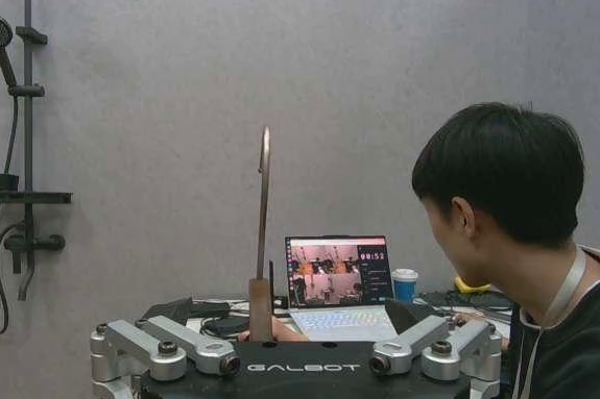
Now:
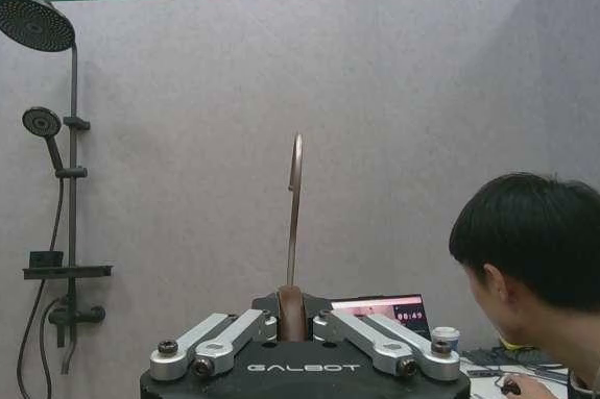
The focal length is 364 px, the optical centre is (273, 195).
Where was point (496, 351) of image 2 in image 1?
[450, 294]
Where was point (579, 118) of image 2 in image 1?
[558, 68]
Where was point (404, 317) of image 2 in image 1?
[366, 257]
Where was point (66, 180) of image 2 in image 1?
[20, 98]
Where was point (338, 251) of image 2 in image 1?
[307, 190]
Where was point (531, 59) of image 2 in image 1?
[520, 4]
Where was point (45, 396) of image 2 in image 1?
[2, 321]
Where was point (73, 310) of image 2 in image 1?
[30, 237]
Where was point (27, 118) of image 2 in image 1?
out of view
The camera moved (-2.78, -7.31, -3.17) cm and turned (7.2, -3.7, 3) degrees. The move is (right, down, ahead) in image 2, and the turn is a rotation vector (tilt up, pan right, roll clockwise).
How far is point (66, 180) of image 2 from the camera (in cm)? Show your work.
Match in image 1: (20, 98)
Lens distortion: too large to triangulate
Depth ≈ 138.4 cm
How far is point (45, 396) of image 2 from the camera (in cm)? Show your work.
Match in image 1: (2, 321)
Lens distortion: too large to triangulate
Depth ≈ 131.0 cm
